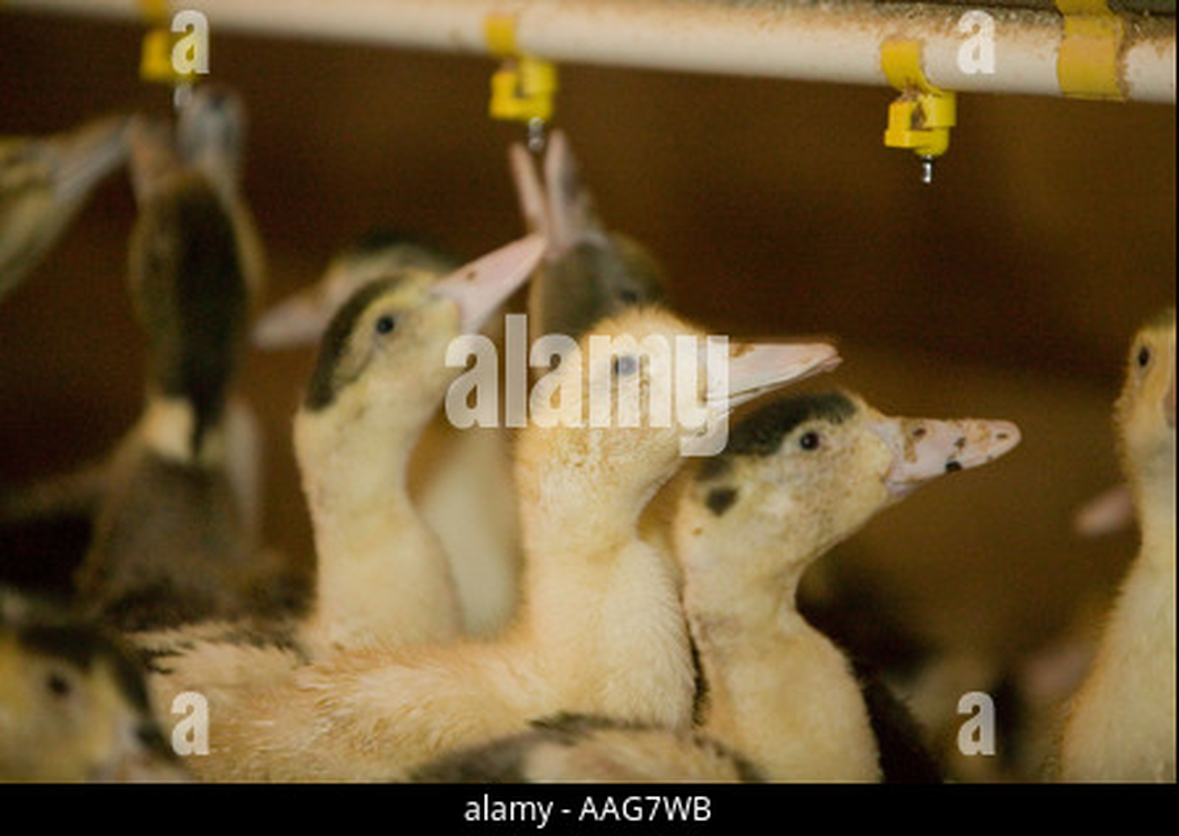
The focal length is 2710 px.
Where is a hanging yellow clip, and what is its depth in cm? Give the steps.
Pixel: (915, 106)
Opposite edges: (899, 43), (931, 179)
Apparent span = √((931 − 899)² + (179 − 43)²) = 140 px
Actual span ≈ 7.0 cm
Depth = focal length × actual span ÷ apparent span = 2710 × 7.0 ÷ 140 = 135.5 cm
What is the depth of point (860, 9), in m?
1.357
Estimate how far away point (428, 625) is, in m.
1.590
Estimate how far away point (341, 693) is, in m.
1.425
